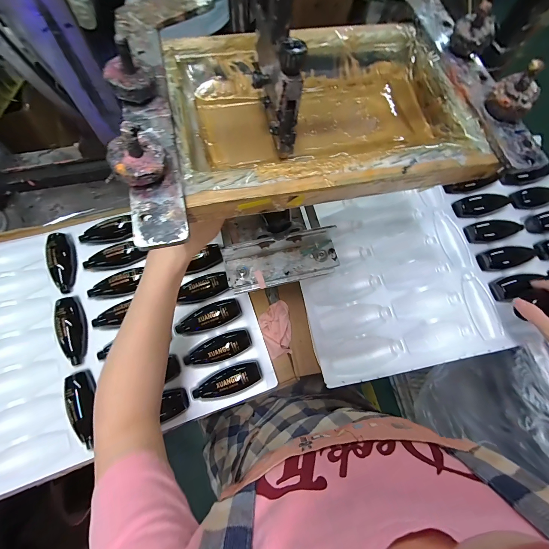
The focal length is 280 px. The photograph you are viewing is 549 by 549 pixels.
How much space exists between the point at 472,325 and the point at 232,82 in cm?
46.2

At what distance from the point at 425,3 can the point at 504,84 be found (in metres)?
0.129

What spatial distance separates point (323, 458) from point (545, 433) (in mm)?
660

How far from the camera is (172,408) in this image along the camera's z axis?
44.5cm

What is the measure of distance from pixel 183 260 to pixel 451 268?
0.423 metres

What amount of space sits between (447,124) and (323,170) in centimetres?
12.6

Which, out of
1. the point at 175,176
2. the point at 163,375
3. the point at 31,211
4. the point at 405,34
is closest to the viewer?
the point at 175,176

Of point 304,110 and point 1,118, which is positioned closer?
point 304,110

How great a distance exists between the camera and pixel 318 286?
1.446 ft

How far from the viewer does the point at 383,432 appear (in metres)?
0.269

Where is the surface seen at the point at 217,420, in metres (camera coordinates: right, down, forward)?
(-0.121, 0.308, 0.583)

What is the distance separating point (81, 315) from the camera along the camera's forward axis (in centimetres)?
43.4

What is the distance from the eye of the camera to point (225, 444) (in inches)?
20.81

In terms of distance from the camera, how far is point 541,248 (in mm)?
478

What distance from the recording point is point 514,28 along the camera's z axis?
443 millimetres

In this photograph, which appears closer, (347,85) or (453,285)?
(347,85)

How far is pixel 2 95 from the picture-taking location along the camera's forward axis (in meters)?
0.898

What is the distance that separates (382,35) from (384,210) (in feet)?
0.882

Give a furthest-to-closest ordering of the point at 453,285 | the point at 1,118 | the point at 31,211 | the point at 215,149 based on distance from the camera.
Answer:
the point at 1,118
the point at 31,211
the point at 453,285
the point at 215,149

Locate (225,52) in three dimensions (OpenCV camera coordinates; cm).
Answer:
(-4.1, -18.6, 23.1)

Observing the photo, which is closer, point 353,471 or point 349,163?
point 349,163

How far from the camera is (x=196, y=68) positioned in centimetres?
22.8

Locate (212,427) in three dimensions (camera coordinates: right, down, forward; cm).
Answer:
(-13.1, 32.5, 58.6)
